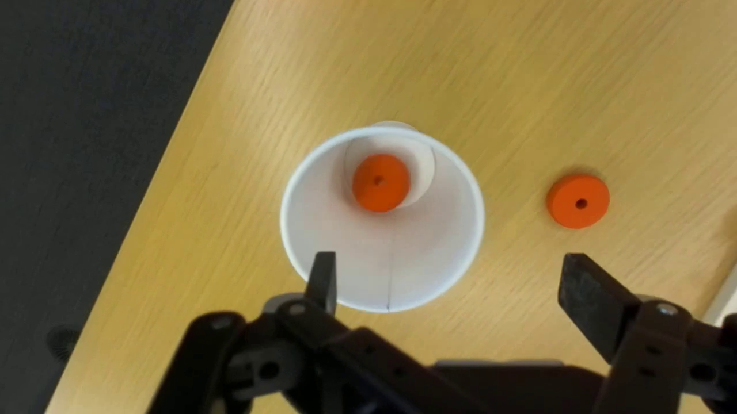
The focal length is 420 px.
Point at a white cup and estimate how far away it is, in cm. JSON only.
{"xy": [405, 249], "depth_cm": 24.4}
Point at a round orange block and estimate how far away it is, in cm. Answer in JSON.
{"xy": [577, 200], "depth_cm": 27.5}
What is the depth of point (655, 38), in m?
0.242
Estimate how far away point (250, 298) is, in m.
0.338
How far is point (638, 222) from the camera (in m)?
0.285
